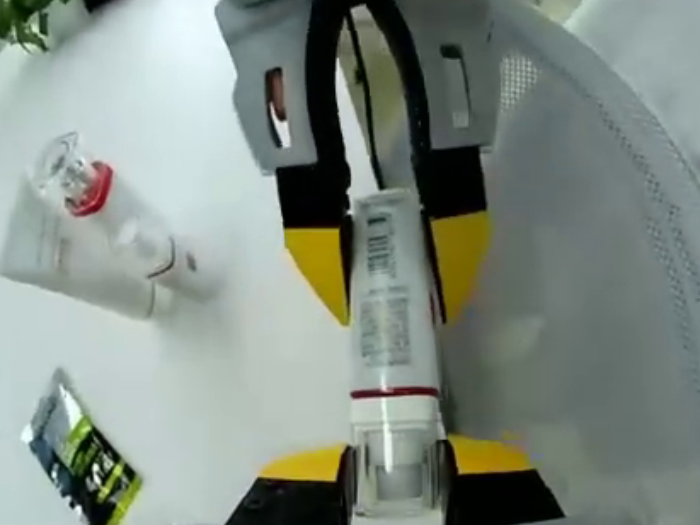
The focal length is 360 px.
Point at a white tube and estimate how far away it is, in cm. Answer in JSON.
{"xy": [397, 430], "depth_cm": 10.3}
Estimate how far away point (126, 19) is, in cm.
47.2
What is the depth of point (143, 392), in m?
0.27
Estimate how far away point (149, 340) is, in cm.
28.4
